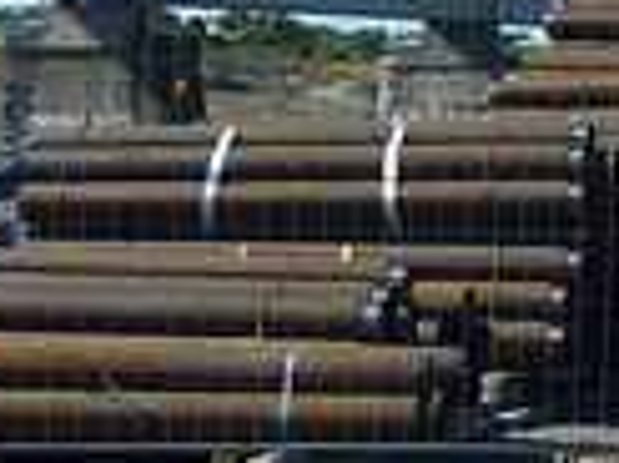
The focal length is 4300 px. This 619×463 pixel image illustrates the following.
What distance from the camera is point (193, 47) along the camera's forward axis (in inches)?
924

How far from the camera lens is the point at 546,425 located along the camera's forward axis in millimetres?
17050

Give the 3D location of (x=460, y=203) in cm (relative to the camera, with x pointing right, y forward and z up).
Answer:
(61, 1735, 11)

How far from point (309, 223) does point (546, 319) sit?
3.75 feet

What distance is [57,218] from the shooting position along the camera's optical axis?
17858 mm

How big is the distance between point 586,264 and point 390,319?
8.38ft

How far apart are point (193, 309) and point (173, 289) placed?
8.1 inches

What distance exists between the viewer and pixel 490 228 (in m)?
17.4

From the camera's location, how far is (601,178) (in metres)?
17.9

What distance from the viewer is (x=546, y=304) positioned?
16995mm

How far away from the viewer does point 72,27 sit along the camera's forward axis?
21.5 meters

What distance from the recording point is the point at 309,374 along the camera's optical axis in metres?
14.4

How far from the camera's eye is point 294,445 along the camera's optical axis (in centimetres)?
1408

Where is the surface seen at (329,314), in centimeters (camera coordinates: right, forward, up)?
(7, 1490, -29)

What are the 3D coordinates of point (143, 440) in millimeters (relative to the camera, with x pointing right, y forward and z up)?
(-553, 14325, -695)
